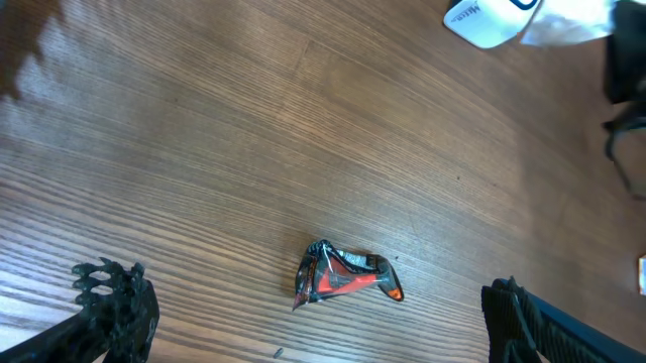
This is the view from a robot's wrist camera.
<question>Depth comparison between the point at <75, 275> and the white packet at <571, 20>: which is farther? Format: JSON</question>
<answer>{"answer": "white packet at <571, 20>"}</answer>
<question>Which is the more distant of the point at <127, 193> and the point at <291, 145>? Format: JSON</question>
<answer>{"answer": "point at <291, 145>"}</answer>
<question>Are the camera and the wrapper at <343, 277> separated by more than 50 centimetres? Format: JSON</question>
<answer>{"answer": false}</answer>
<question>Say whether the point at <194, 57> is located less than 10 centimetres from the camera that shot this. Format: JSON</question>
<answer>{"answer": false}</answer>
